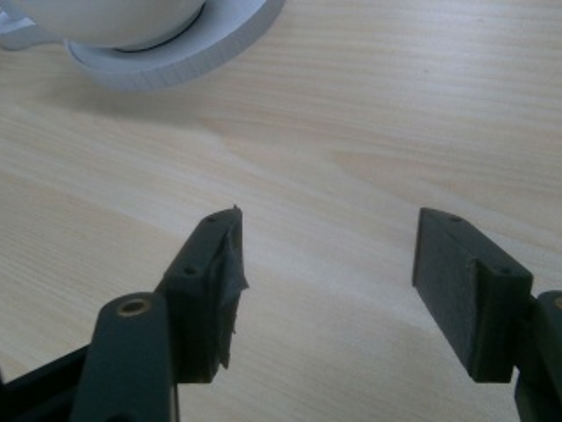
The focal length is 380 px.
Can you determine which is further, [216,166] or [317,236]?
[216,166]

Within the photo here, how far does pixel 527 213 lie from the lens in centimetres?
15.0

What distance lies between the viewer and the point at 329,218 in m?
0.173

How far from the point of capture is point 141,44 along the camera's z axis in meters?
0.238

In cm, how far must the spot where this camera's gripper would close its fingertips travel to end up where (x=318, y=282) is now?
5.3

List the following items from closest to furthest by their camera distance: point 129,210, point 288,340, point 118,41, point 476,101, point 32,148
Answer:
1. point 288,340
2. point 476,101
3. point 129,210
4. point 118,41
5. point 32,148

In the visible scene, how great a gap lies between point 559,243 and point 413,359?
7.2 cm

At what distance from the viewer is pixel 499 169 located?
16.2 centimetres

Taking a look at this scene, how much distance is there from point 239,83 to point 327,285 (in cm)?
13.8

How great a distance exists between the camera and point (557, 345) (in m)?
0.058

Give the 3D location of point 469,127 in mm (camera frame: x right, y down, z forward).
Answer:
(89, -39, 176)

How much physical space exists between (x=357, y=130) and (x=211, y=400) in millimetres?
138

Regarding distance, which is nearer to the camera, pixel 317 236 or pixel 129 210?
pixel 317 236

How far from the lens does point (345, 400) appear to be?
136 mm

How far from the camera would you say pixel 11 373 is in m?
0.177

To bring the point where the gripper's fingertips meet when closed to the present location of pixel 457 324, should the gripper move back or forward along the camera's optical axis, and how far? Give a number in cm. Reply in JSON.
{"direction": "back", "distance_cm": 3.0}

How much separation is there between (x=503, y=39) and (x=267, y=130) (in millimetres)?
133

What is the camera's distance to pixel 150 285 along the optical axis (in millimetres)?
181

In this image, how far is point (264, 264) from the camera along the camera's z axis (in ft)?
0.559

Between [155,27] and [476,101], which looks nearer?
[476,101]

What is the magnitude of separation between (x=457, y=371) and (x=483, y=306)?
0.240ft

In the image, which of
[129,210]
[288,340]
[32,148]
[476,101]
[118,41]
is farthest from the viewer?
[32,148]

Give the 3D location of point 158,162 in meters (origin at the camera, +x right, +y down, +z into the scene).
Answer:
(-0.068, -0.027, 0.217)

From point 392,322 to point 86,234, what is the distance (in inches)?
6.32

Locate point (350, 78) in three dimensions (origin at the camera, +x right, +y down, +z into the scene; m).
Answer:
(0.039, -0.074, 0.211)

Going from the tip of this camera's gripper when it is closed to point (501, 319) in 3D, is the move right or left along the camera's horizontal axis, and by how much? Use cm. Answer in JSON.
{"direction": "right", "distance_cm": 3.0}

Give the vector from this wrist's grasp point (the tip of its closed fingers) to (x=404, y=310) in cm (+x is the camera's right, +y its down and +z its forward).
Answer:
(3.5, 3.2, 3.3)
